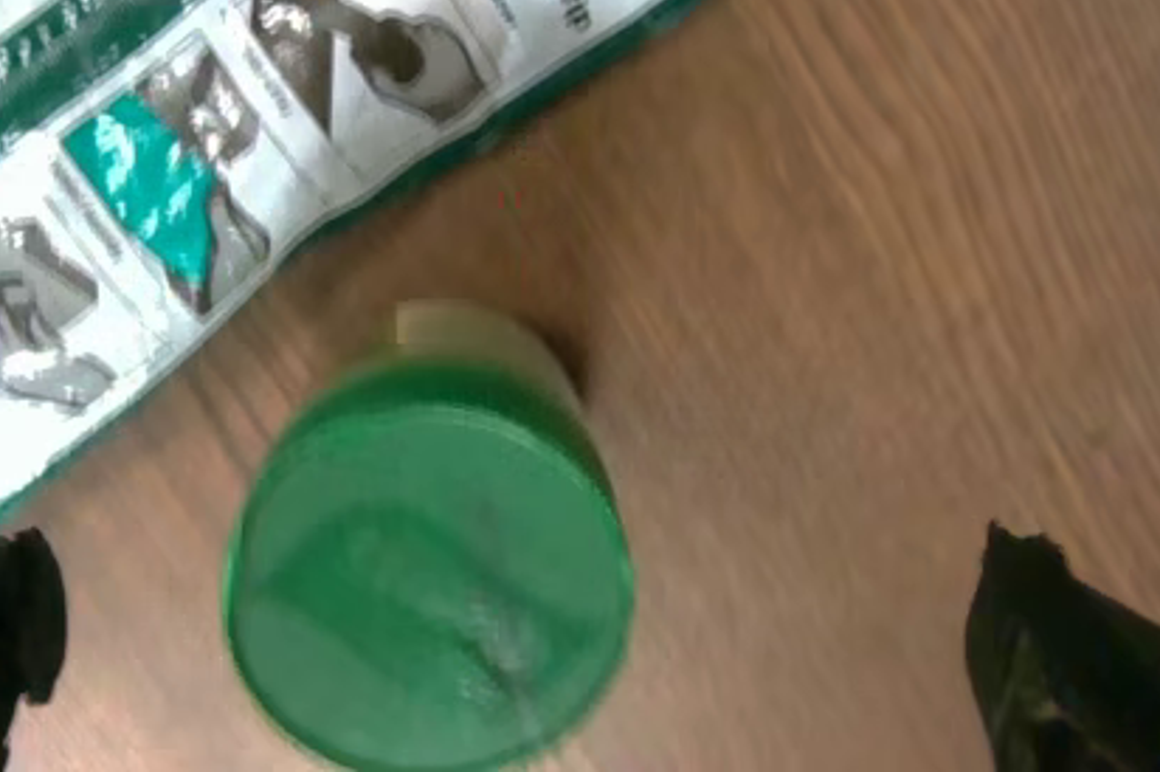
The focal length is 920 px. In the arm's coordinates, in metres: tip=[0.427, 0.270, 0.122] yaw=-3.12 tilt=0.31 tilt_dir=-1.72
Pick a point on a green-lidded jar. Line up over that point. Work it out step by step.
Green-lidded jar: at (426, 584)
Where the gripper would land: (475, 458)
Offset right in the picture ≈ -0.007 m
Offset up in the picture ≈ -0.020 m
Picture right, in the arm's axes = (cos(yaw), sin(yaw)) = (cos(-3.12), sin(-3.12)) = (-1.000, -0.022)
Picture up, in the arm's axes = (-sin(yaw), cos(yaw)) = (0.022, -1.000)
Move = offset right · picture right + offset up · picture up = -0.007 · (-1.000, -0.022) + (-0.020) · (0.022, -1.000) = (0.007, 0.020) m
Target = tip + move = (0.427, 0.270) + (0.007, 0.020) = (0.434, 0.290) m
Length of the move = √(0.007² + 0.020²) = 0.021 m
Lined up to begin with (within 0.02 m)? 0.021 ≥ 0.02, so no
